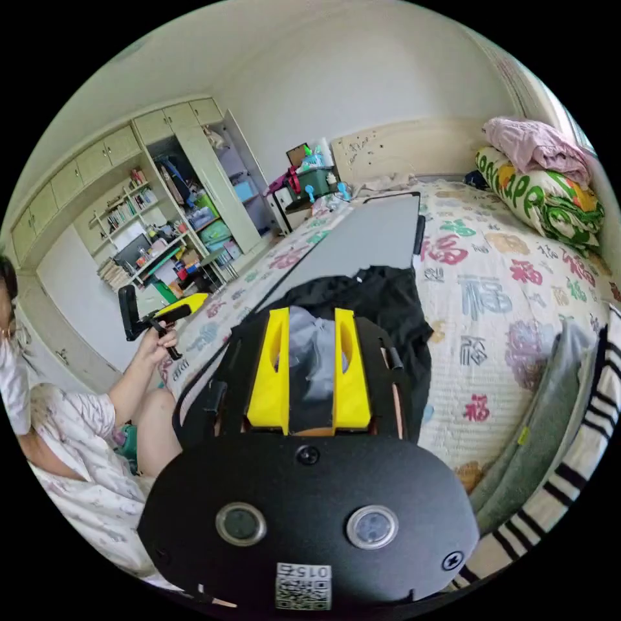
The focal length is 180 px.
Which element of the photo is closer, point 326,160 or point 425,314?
point 425,314

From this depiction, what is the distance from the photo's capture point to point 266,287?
2.815 ft

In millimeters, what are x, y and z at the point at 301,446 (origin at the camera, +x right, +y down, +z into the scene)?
(-3, 39, 47)

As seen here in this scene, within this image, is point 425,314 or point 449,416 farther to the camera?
point 425,314

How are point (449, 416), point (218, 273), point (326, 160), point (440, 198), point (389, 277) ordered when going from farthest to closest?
1. point (218, 273)
2. point (326, 160)
3. point (440, 198)
4. point (389, 277)
5. point (449, 416)

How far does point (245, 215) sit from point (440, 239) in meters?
2.944

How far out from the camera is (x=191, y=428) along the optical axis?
41.7 cm

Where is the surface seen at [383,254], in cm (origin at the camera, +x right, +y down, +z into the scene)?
(27.8, -24.2, 65.4)

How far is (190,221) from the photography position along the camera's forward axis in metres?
2.086

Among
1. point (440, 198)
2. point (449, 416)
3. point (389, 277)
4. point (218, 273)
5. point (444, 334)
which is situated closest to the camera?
point (449, 416)

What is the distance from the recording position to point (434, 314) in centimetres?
40.2

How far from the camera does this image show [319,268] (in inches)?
29.86

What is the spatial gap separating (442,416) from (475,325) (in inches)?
9.13

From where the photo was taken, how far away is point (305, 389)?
1.272ft

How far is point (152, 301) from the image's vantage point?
76.76 inches

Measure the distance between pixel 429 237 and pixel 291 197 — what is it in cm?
212.3

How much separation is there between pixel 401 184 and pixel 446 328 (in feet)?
5.576

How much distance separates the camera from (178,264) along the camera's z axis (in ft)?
7.732

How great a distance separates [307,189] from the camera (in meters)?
1.915

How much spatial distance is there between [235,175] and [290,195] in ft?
4.401

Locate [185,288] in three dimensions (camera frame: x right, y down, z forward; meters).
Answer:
(-2.091, -0.477, 2.580)

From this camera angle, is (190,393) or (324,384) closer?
(324,384)

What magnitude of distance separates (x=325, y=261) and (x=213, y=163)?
285.9 cm
